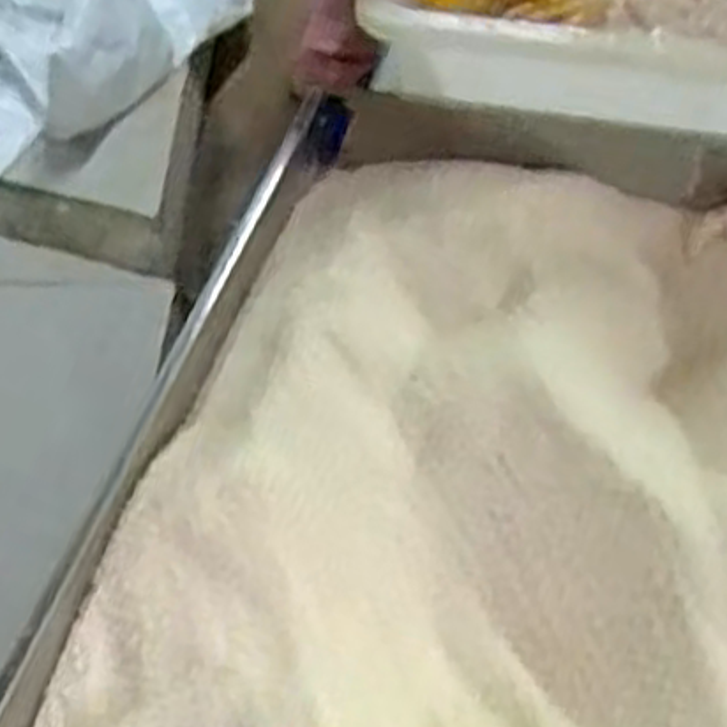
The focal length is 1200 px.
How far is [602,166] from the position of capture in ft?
2.549

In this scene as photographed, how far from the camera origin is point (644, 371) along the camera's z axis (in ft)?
2.368

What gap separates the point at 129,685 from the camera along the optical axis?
536mm

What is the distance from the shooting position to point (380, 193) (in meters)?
0.767

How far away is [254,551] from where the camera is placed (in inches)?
22.70

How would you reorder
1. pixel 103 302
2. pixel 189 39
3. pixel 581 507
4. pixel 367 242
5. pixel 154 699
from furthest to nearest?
1. pixel 189 39
2. pixel 103 302
3. pixel 367 242
4. pixel 581 507
5. pixel 154 699

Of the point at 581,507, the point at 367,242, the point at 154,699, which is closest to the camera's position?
the point at 154,699

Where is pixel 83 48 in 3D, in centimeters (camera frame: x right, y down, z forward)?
(-49.4, -55.6, 208.8)

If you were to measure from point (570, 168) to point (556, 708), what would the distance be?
36.2 cm

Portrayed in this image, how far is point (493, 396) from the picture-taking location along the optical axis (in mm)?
649

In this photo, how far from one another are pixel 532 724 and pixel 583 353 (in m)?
0.233

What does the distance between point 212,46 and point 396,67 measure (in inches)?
64.11

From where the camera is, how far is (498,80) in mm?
751

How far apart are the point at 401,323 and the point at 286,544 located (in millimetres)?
160

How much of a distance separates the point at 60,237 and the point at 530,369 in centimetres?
137.3

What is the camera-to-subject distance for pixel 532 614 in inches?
23.75

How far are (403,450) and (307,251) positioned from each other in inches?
6.12

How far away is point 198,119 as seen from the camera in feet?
7.552

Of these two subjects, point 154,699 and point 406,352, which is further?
point 406,352

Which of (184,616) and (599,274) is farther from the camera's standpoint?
(599,274)

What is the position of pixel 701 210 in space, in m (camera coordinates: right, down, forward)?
(0.217, -0.098, 0.778)

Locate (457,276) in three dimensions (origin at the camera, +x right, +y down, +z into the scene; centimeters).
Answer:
(5.6, -5.2, 71.7)

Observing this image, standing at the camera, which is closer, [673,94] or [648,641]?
[648,641]
